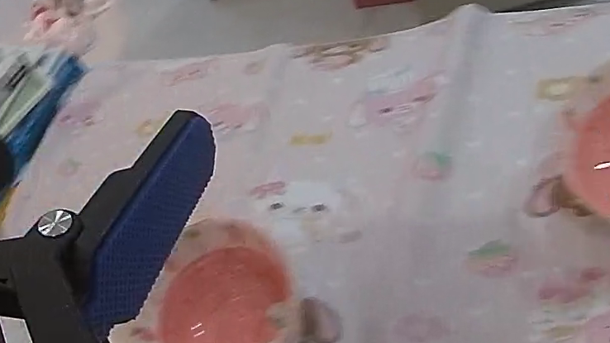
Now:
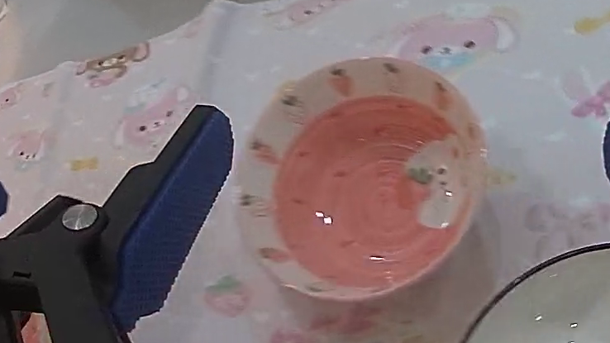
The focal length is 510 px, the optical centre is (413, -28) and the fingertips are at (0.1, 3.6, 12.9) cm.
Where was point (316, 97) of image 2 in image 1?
out of view
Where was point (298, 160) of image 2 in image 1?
[588, 133]
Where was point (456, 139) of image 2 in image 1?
out of view
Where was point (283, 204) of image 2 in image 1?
[579, 166]
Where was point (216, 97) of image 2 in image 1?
[476, 86]
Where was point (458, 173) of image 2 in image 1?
out of view
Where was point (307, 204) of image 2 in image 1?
[592, 170]
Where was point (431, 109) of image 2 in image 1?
out of view
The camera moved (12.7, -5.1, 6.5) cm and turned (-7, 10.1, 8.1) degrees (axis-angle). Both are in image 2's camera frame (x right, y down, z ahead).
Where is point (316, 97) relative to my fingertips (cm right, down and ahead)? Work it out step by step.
Same point in image 1: out of view, so can't triangulate
Depth ~ 25.9 cm
Right of the camera ~ -5.1 cm
Down from the camera ~ 6.6 cm
Offset = (right, down, depth) - fingertips = (-5.1, 6.6, 25.9) - (0.1, 3.6, 12.9) = (-5.2, 3.0, 13.0) cm
Would the fingertips close on that exact spot? no
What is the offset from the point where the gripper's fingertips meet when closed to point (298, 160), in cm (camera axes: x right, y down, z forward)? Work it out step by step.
Same point in image 1: (588, 133)
Lens distortion: too large to triangulate
Depth ~ 25.4 cm
Right of the camera ~ -6.1 cm
Down from the camera ~ 10.0 cm
Offset = (right, down, depth) - fingertips = (-6.1, 10.0, 25.4) - (0.1, 3.6, 12.9) = (-6.2, 6.4, 12.5) cm
Would the fingertips close on that exact spot? no
